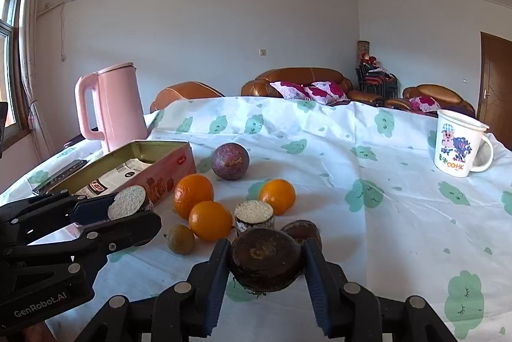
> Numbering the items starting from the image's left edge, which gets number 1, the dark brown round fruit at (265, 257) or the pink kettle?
the pink kettle
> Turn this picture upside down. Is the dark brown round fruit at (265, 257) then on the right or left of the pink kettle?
left
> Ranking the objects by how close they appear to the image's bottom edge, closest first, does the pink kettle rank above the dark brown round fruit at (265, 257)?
no
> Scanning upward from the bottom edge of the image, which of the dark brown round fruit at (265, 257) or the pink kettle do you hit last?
the pink kettle
